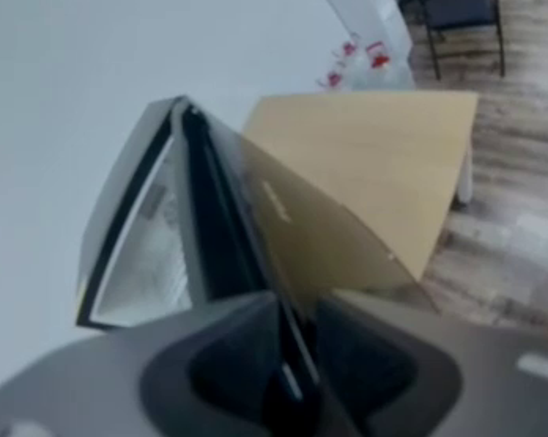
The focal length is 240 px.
Which of these two is further from the camera: point x=268, y=65, point x=153, y=90?
=> Point x=268, y=65
Which is nearer to the camera, would you say: point x=243, y=2 or point x=303, y=80?
=> Point x=243, y=2
the depth at point x=495, y=244? I need it in centimeters.
=> ~84.4 centimetres
how far away is point x=271, y=43 from the camera in this shot
I need it in centimeters.
=> ~105.8 centimetres
Please tell me the depth of point x=471, y=198 as seen from the camera. I need it in centimeters.
=> ~95.5 centimetres
